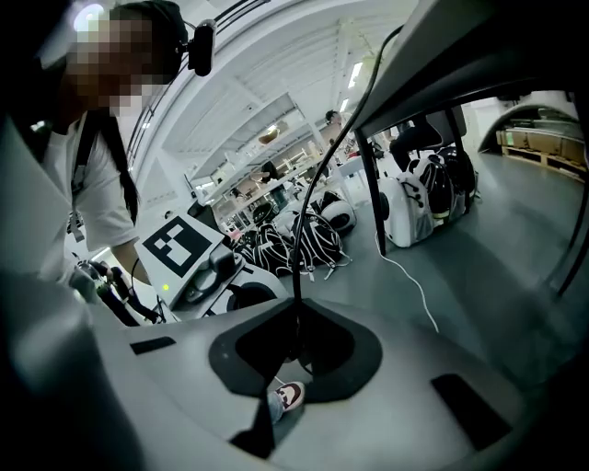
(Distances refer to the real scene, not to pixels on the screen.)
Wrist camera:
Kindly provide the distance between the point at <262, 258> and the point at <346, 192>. 1139 mm
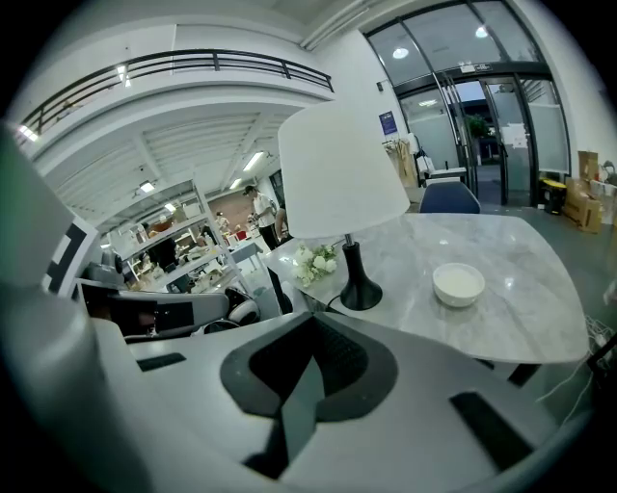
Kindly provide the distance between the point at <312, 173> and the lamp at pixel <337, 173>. 31 mm
